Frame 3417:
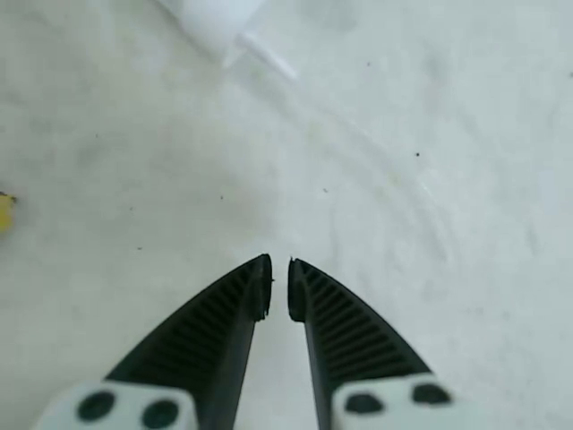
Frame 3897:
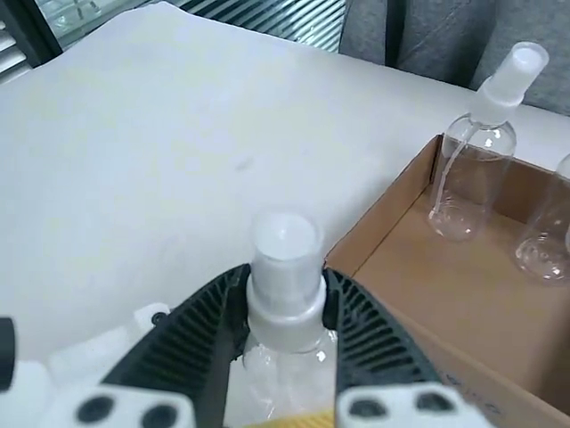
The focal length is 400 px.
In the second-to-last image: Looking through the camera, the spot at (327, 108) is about 13cm away.
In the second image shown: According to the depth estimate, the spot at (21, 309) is 30cm from the camera.
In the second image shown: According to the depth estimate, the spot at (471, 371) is 20cm from the camera.
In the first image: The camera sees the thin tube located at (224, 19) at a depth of 12cm.
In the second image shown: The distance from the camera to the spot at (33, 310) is 30cm.
